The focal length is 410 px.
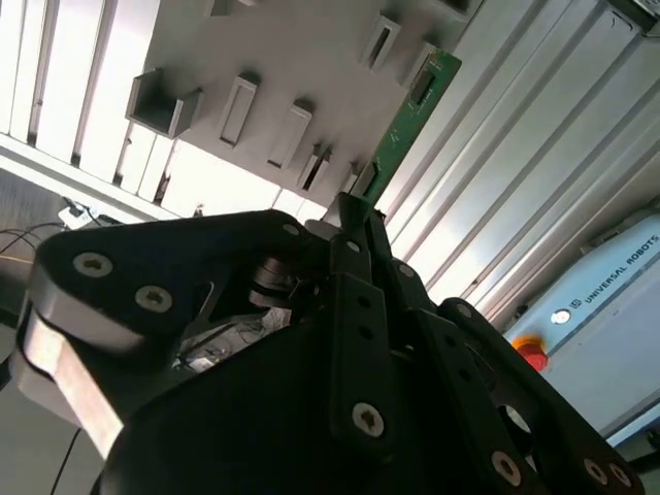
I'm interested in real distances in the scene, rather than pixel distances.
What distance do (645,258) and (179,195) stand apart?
0.423m

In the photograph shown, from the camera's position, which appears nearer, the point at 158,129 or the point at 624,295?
the point at 158,129

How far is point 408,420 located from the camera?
0.079 meters

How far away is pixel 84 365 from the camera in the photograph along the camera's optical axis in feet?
0.223

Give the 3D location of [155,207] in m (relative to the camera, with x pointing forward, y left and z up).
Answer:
(0.395, 0.168, 0.035)

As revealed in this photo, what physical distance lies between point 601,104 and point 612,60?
0.033 m

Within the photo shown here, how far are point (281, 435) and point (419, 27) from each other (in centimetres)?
31.2

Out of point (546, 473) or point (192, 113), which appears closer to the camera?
point (546, 473)

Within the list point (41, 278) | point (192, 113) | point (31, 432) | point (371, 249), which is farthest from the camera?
point (31, 432)

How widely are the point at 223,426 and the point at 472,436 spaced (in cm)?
4.2

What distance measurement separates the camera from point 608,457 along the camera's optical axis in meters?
0.088

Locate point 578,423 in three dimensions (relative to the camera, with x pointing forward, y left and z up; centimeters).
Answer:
(9.4, -5.8, -4.2)

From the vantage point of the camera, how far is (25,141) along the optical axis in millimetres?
367

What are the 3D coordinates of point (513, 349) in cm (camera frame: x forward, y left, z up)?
(11.6, -5.2, -3.0)

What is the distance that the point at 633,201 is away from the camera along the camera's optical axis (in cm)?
36.5

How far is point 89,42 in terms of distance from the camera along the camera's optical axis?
321 mm

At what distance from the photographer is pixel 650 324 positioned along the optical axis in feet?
1.311

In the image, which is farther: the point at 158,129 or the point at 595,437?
the point at 158,129

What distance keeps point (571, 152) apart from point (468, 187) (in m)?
0.089

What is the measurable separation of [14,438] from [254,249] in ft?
6.158

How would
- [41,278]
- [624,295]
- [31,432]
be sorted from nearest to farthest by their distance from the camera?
[41,278] → [624,295] → [31,432]

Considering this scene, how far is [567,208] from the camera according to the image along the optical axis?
37.3 centimetres

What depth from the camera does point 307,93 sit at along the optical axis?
327 millimetres
